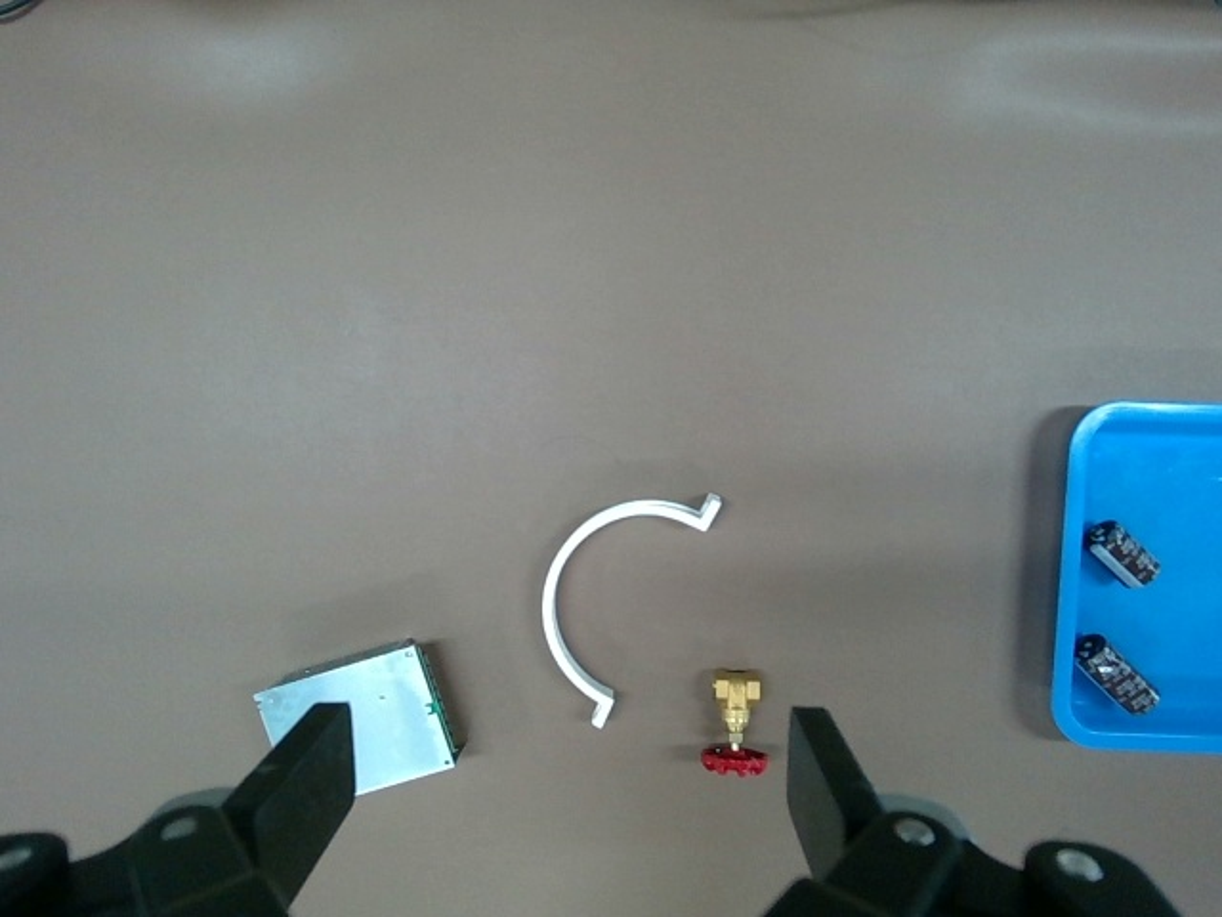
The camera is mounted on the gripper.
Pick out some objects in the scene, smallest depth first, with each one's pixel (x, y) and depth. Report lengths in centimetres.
1. black cylindrical capacitor: [1114, 547]; 54.7 cm
2. white curved plastic part: [699, 520]; 55.4 cm
3. silver metal box: [401, 732]; 55.4 cm
4. black cylindrical capacitor: [1096, 658]; 55.4 cm
5. brass valve: [736, 692]; 56.2 cm
6. blue tray: [1154, 469]; 57.1 cm

